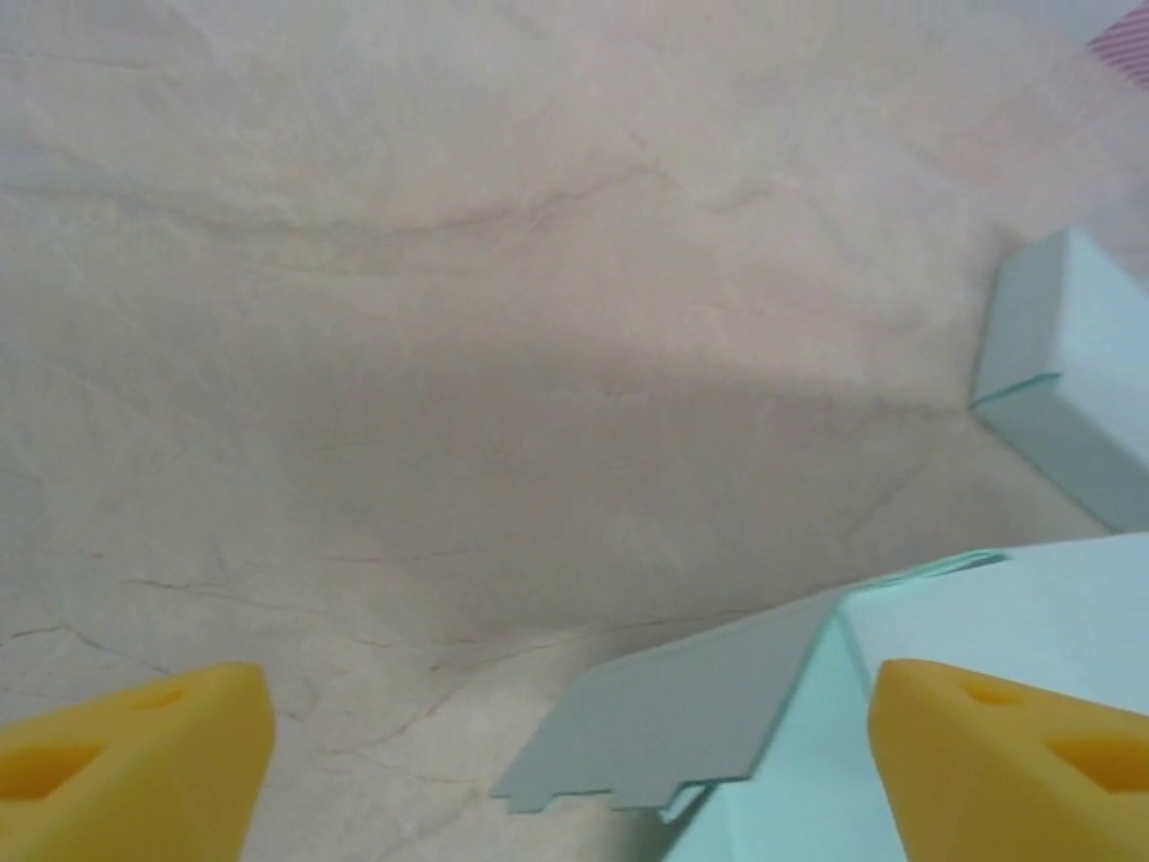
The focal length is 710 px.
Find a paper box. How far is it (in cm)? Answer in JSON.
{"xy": [1063, 376], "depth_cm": 30.7}
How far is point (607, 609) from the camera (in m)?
0.229
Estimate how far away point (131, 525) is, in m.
0.179
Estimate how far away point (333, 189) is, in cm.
22.9
